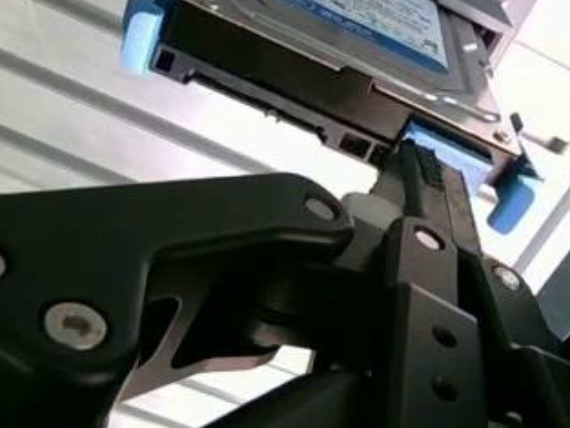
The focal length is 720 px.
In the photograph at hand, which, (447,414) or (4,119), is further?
(4,119)

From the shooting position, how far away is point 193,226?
3.86 inches

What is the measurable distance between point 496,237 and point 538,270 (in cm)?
3.3

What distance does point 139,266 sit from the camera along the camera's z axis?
87 mm

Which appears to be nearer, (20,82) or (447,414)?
(447,414)

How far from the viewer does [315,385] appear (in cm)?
8.6

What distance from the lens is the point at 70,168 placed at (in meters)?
0.391

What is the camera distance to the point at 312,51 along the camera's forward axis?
0.614 ft

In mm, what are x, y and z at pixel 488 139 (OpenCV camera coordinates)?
(55, -20, 191)

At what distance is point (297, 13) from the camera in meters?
0.204

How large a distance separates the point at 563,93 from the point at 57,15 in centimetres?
24.2

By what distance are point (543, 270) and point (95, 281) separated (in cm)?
35.0

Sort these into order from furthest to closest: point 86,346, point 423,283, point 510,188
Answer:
point 510,188, point 423,283, point 86,346

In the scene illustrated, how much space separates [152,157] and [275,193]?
0.279 m

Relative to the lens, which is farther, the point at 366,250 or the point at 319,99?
the point at 319,99

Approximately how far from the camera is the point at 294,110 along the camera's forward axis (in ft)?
0.640

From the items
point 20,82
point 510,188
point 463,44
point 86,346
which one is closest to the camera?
point 86,346

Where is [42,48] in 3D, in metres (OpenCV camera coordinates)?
(-0.114, -0.079, 0.360)

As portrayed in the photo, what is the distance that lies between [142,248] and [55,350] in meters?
0.021

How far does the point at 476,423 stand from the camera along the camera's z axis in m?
0.079

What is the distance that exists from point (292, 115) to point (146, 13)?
4.5 cm

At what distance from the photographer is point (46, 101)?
373 millimetres

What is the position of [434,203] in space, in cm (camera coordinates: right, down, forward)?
(2.9, -0.2, 13.9)
